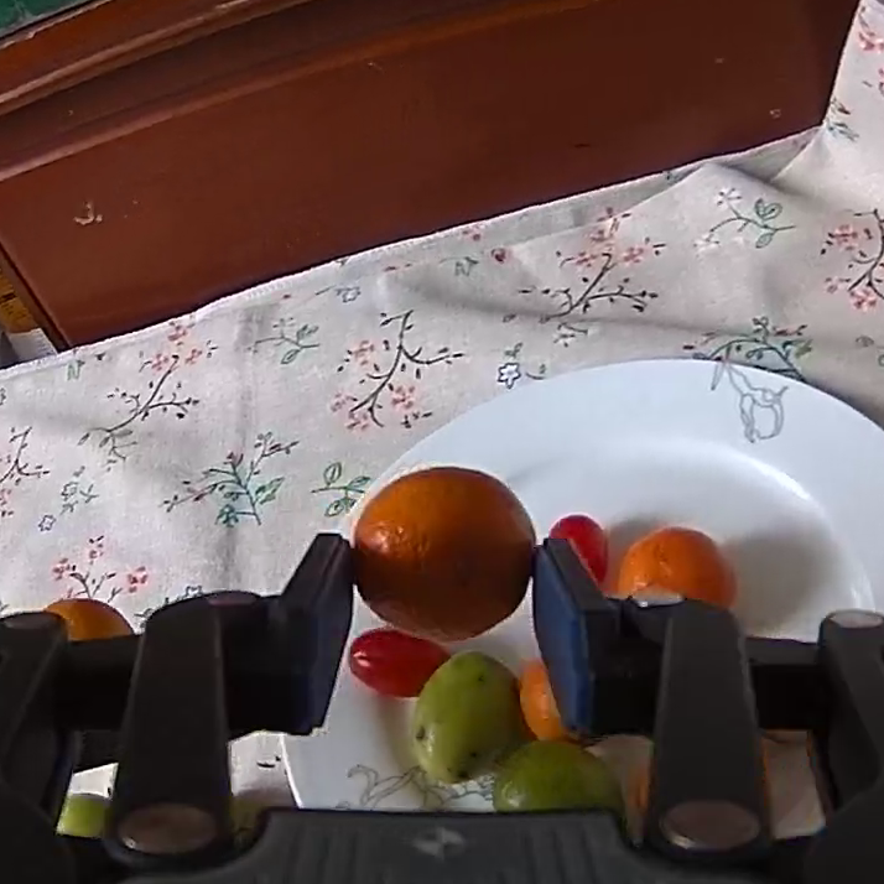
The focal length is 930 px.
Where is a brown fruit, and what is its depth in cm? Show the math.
Location: (446, 545)
Opposite edges: (426, 634), (459, 468)
Size in pixels = √((459 - 426)² + (634 - 468)²) = 169 px
Real size ≈ 2.7 cm
Distance from the camera = focal length · real size / size in pixels = 930 · 2.7 / 169 = 14.9 cm
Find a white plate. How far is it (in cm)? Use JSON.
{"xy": [823, 516], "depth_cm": 25.8}
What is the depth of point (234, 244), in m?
0.426
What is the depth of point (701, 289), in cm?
35.2
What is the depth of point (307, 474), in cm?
34.9
